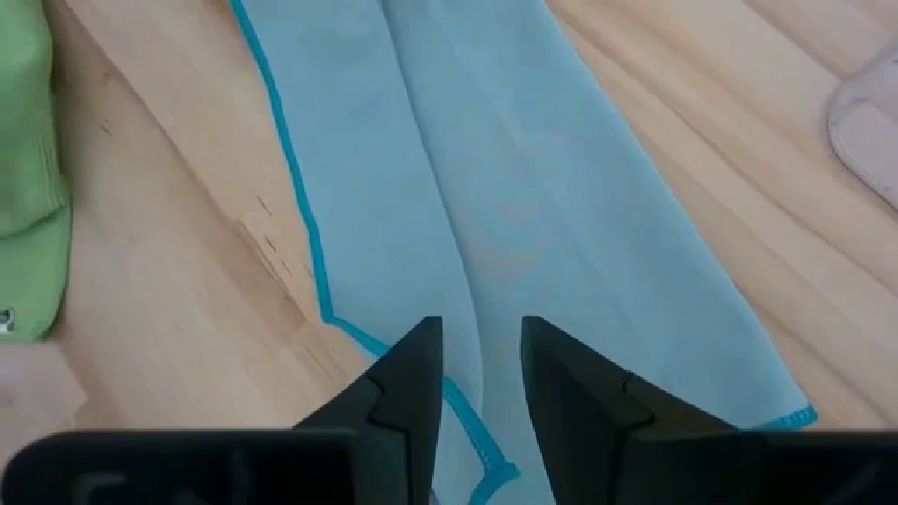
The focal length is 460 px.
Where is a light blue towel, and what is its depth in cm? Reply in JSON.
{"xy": [491, 209], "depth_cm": 22.5}
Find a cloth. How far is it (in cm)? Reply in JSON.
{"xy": [35, 215], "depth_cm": 27.2}
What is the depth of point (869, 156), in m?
0.191
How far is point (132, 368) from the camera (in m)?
0.263
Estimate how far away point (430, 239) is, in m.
0.229
